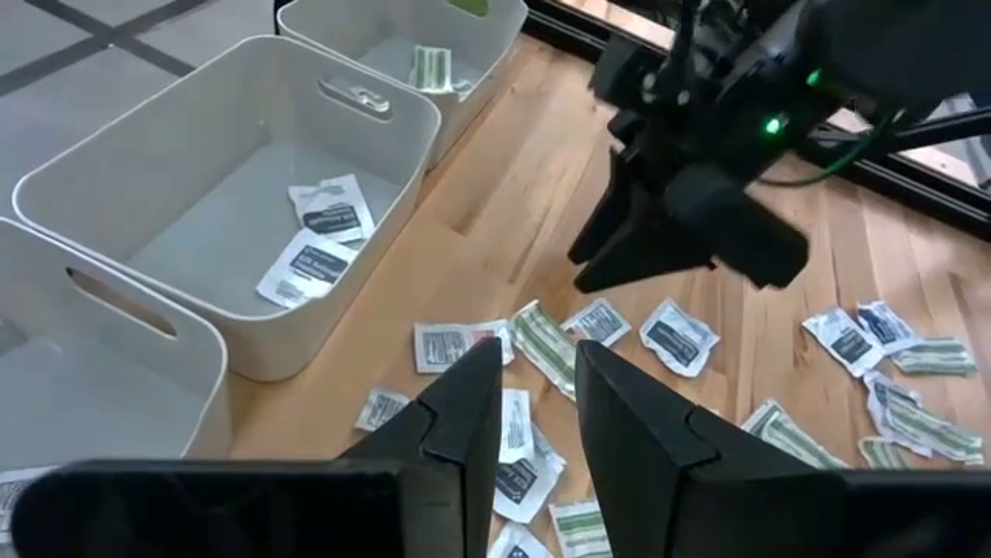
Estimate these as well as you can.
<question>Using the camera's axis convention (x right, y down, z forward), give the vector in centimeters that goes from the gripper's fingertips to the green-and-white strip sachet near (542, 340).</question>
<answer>(1.9, 1.9, 22.8)</answer>
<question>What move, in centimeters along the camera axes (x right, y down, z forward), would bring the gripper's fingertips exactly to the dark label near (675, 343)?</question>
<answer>(11.8, 2.5, 25.3)</answer>
